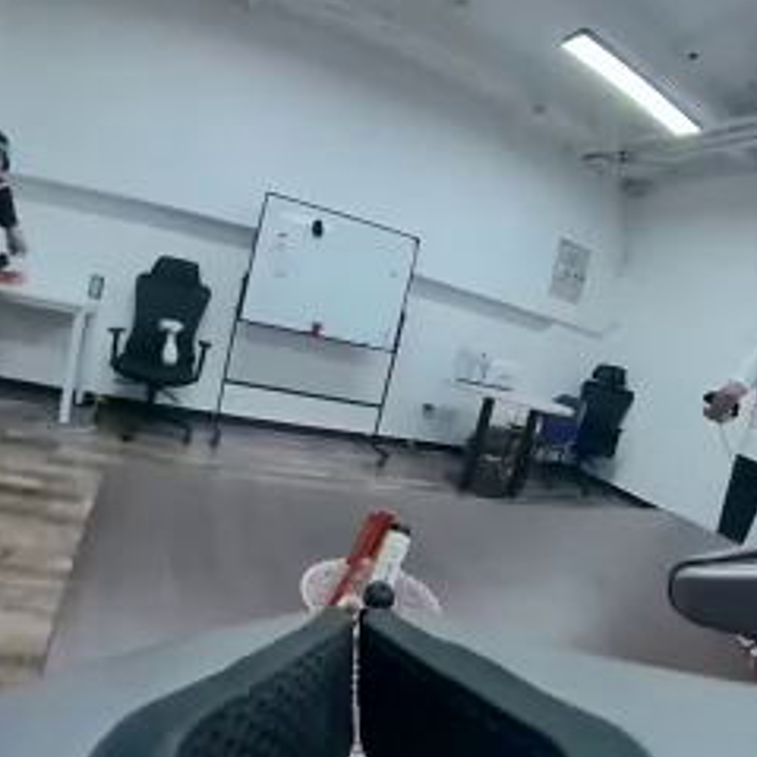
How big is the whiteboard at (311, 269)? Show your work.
Actual size: about 112.9 cm
Endpoints: (255, 256), (405, 291)
Size in pixels = sqrt((405 - 255)^2 + (291 - 256)^2) = 154 px
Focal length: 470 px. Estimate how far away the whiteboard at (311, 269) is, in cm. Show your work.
Distance = focal length * actual size / size in pixels = 470 * 112.9 / 154 = 344.6 cm
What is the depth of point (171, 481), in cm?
58.2
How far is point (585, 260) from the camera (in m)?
4.267
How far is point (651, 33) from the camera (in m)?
2.465
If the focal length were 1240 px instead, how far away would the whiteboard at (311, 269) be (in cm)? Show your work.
Distance = focal length * actual size / size in pixels = 1240 * 112.9 / 154 = 909.1 cm
